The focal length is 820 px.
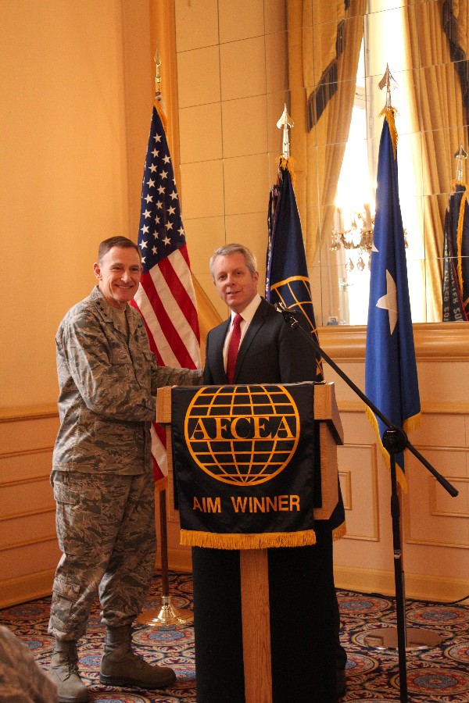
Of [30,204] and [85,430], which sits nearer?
[85,430]

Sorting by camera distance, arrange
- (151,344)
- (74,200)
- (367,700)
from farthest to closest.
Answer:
(74,200) > (151,344) > (367,700)

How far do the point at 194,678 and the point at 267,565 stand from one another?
45.1 inches

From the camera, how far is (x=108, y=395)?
325 centimetres

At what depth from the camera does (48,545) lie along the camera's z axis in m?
5.07

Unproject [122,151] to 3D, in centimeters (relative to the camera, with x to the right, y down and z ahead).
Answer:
(-79, -140, 578)

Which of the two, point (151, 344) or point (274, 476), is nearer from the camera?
point (274, 476)

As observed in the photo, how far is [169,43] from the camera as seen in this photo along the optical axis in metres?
5.63

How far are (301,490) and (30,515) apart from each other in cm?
284

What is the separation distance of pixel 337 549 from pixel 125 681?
1858mm

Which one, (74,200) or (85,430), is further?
(74,200)

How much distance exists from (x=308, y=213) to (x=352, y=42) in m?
1.07

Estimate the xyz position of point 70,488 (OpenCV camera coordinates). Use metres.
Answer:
(-0.67, 0.56, 3.36)

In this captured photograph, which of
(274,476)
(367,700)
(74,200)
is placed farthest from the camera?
(74,200)

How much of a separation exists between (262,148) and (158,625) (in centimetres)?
300

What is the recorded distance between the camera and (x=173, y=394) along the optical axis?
2.68 m

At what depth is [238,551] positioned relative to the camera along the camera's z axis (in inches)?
106

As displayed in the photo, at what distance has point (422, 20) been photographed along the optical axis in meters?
4.81

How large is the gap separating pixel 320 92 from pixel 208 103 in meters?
0.82

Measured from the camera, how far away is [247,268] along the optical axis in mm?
3129

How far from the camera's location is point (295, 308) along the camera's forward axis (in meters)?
4.27

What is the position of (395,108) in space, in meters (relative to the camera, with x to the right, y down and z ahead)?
(0.85, -1.28, 4.33)

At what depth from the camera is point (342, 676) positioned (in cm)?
339
